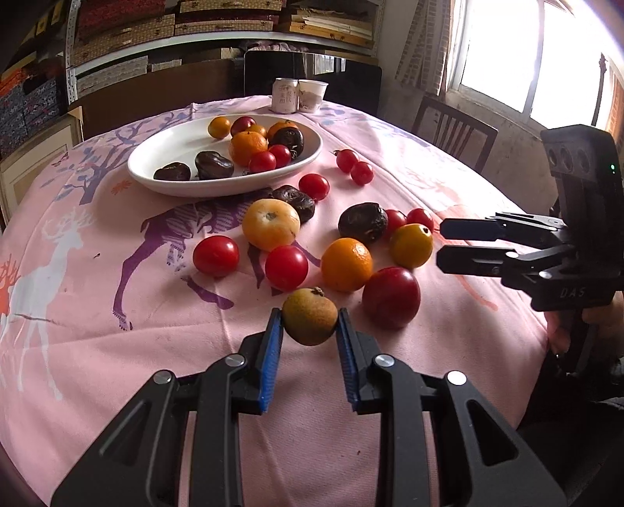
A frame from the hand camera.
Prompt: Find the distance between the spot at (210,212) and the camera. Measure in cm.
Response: 21.6 cm

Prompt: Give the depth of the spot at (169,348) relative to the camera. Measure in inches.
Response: 4.8 in

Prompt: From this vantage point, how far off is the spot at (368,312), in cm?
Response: 14.5 cm

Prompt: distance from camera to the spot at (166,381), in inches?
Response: 2.4 in

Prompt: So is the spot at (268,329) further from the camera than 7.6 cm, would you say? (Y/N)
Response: Y

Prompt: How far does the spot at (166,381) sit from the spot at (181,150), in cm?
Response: 33.9 cm

